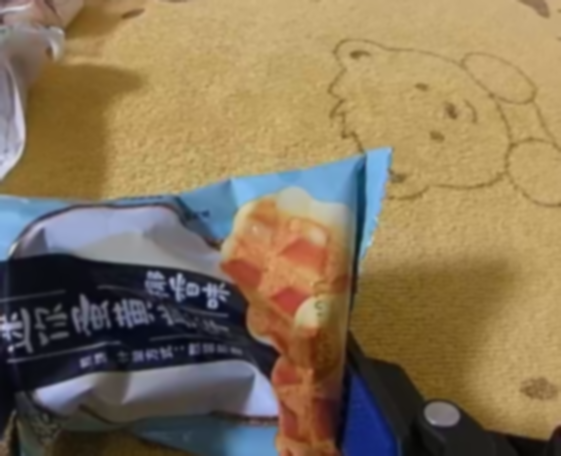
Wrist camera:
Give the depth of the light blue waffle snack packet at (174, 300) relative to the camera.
approx. 9.2cm
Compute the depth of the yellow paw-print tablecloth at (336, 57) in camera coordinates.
approx. 21.5cm
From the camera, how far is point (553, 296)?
approx. 14.7cm
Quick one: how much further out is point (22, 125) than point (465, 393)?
approx. 2.1cm
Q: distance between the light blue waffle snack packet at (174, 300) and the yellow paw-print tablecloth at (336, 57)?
approx. 15.9cm
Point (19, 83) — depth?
approx. 15.9cm
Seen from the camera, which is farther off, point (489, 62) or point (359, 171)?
point (489, 62)
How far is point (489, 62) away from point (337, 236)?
approx. 17.8cm
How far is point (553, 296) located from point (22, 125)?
approx. 18.7cm
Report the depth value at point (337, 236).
approx. 9.7cm
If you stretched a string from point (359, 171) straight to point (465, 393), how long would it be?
approx. 7.3cm
